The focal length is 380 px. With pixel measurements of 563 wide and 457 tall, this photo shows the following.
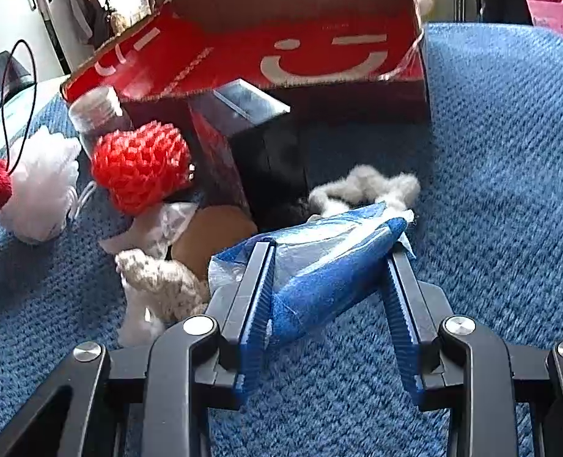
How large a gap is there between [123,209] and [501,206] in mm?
242

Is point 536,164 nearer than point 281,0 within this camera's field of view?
Yes

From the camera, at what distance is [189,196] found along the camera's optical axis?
0.267 metres

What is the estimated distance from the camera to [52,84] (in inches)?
23.53

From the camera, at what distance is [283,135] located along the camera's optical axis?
20.1 cm

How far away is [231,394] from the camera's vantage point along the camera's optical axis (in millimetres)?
69

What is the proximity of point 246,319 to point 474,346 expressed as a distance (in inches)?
1.92

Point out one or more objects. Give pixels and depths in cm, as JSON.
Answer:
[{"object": "blue bagged sponge", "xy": [323, 263], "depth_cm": 10.9}, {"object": "blue blanket", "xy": [543, 165], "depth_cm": 21.2}]

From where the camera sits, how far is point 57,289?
9.11 inches

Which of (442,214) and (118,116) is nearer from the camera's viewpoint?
(442,214)

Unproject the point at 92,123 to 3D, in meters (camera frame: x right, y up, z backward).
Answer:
(-0.139, 0.069, -0.242)

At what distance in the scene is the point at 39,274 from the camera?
0.802 feet

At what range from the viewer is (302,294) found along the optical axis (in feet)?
0.341

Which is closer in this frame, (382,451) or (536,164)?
(382,451)

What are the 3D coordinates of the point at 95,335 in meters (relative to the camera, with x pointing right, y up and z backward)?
(-0.111, -0.068, -0.201)

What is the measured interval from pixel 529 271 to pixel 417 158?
11.2cm

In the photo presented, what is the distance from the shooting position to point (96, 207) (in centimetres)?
28.3

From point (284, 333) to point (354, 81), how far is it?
19.7cm
